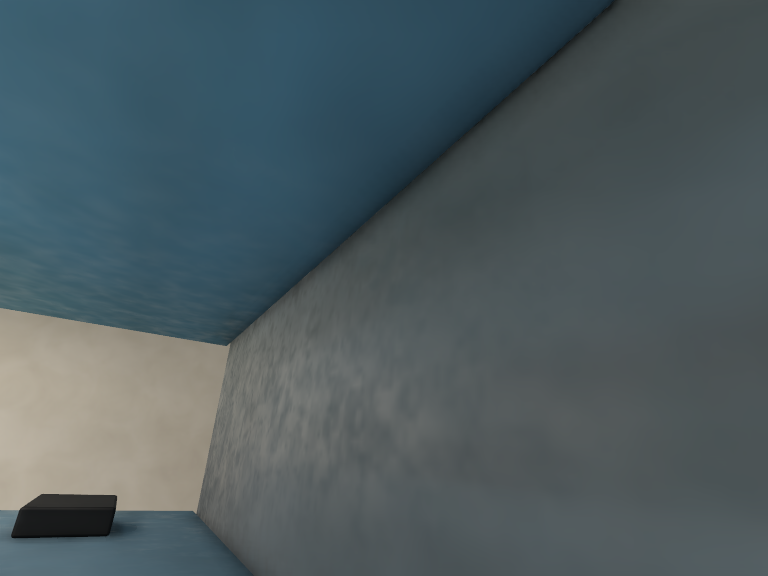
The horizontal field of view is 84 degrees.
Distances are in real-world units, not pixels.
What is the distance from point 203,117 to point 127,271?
0.515m

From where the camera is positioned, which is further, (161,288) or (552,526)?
(161,288)

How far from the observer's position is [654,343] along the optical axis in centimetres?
21.0

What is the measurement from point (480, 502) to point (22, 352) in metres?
4.299

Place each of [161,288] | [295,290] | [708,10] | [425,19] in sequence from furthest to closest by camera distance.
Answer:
1. [161,288]
2. [295,290]
3. [425,19]
4. [708,10]

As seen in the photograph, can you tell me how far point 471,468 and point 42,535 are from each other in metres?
0.872

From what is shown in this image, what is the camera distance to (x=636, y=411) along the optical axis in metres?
0.210

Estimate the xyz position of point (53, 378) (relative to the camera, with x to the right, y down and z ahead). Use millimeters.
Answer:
(-2666, 730, 3450)

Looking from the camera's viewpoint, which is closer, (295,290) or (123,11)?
(123,11)

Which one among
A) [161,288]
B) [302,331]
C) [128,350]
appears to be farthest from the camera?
[128,350]

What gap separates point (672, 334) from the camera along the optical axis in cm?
20.4

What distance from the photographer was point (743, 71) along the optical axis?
0.668 ft

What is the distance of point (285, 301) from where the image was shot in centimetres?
85.0

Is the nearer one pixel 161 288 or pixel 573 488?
pixel 573 488

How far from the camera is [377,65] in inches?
13.44

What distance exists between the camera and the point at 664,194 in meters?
0.223

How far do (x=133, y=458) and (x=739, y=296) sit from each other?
14.084ft

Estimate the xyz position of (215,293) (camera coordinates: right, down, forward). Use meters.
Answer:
(-0.349, 0.011, 0.885)

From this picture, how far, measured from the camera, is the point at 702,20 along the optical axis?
228 mm

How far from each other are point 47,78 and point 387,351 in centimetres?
39.5

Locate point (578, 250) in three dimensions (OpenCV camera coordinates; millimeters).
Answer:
(119, -23, 262)

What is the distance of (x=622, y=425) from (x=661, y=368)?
0.034 meters

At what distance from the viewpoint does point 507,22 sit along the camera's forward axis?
0.988ft
